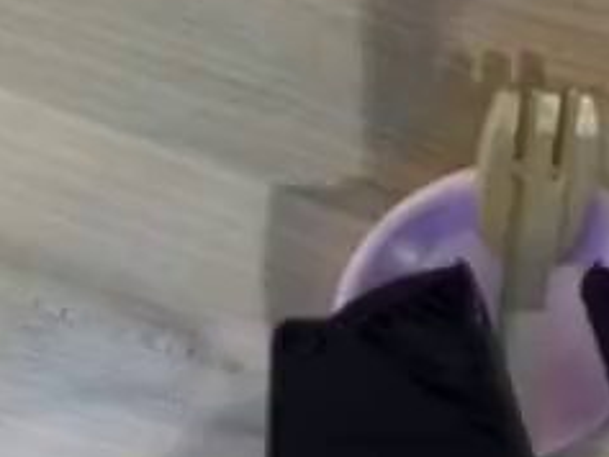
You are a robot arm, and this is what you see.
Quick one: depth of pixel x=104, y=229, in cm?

approx. 21 cm

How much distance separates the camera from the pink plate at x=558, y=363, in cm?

approx. 23 cm

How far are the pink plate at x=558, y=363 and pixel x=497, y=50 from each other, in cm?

approx. 8 cm

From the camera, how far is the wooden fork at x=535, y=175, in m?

approx. 0.20 m

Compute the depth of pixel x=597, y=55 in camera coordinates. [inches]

approx. 8 in

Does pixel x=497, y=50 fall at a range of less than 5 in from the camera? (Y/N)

N

